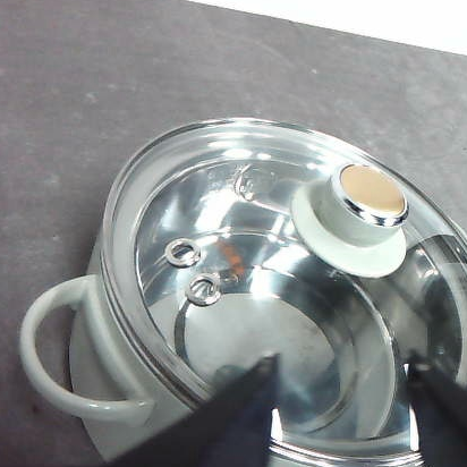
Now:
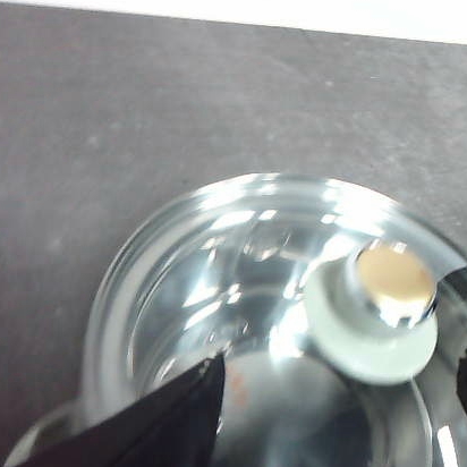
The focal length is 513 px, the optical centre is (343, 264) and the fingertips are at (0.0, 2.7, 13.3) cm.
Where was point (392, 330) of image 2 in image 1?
[368, 235]
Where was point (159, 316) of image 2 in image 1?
[160, 234]
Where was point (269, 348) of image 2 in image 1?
[250, 289]
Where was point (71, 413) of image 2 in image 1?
[87, 291]
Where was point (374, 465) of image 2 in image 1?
[342, 382]
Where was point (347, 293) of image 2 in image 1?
[333, 198]
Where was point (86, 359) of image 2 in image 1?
[100, 245]
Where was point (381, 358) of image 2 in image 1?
[357, 258]
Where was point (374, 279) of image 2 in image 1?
[356, 190]
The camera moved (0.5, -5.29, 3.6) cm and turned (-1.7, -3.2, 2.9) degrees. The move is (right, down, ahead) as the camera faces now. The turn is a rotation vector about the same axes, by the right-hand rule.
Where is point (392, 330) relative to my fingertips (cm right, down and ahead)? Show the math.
Match in image 1: (368, 235)
Lens distortion: small
Corrected for the turn = (368, 235) rotated by (1.7, 3.2, -2.9) degrees = (395, 218)
Disparity in y = 218 - 330 = -112 px
Pixels from centre = 218 - 264 = -46 px
Depth = (focal length * move down - pixels from centre * move ahead) / disparity = (513 * (-5.29) - (-46) * 3.6) / (-112) = (-2713.77 - (-165.6)) / (-112) = -2548.17 / (-112) = 22.8 cm
Right of the camera = (x - centre x) * depth / focal length = (392 - 343) * 22.8 / 513 = 2.2 cm
Down from the camera = (y - centre y) * depth / focal length = (330 - 264) * 22.8 / 513 = 2.9 cm
Offset = (right, down, depth) - fingertips = (2.2, 2.9, 22.8) - (0.0, 2.7, 13.3) = (2.2, 0.2, 9.5) cm
Between the fingers? no
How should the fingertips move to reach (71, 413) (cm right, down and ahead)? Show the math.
Match in image 1: (87, 291)
Lens distortion: small
Corrected for the turn = (87, 291) rotated by (1.7, 3.2, -2.9) degrees = (123, 287)
Disparity in y = 287 - 413 = -126 px
Pixels from centre = 287 - 264 = 23 px
Depth = (focal length * move down - pixels from centre * move ahead) / disparity = (513 * (-5.29) - 23 * 3.6) / (-126) = (-2713.77 - 82.8) / (-126) = -2796.57 / (-126) = 22.2 cm
Right of the camera ~ -11.7 cm
Down from the camera ~ 6.3 cm
Offset = (right, down, depth) - fingertips = (-11.7, 6.3, 22.2) - (0.0, 2.7, 13.3) = (-11.7, 3.6, 8.9) cm
Between the fingers? no
